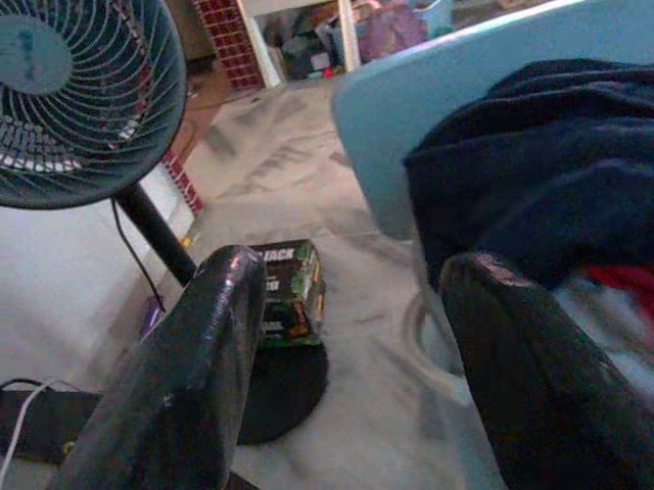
Depth estimate for pixel <114, 351>, please. Give it in centimetres. No need to be exact.
=> Roughly 102 cm from the viewpoint.
How far back from the lens is pixel <126, 305> in centimetres? No need to be exact.
=> Estimated at 106 cm.
Depth-wise, pixel <346, 231> or pixel <135, 42>: which comes first?
=> Pixel <135, 42> is the nearer one.
How far is pixel <69, 118> located from pixel <295, 296> in centimetres? No need to be exact.
=> I get 53 cm.
please estimate depth for pixel <69, 118>
Give it in centimetres. No need to be exact.
=> Depth: 39 cm.
how far between pixel <500, 160> and pixel <126, 305>
Give it in centimetres. No need to be exact.
=> About 107 cm apart.
